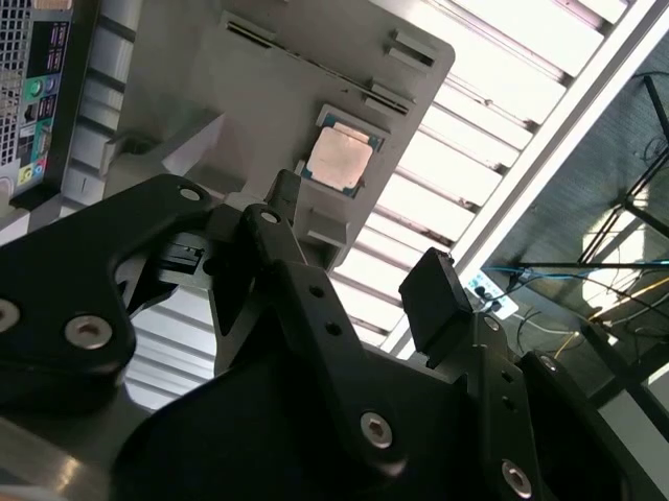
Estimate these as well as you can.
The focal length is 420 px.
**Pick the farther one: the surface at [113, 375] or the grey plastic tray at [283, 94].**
the grey plastic tray at [283, 94]

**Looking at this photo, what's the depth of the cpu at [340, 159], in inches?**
approximately 12.7 in

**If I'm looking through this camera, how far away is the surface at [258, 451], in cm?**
approximately 6.2 cm

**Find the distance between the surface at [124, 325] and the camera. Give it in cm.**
approximately 6.6 cm

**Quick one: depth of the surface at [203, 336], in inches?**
approximately 17.4 in

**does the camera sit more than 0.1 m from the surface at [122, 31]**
yes

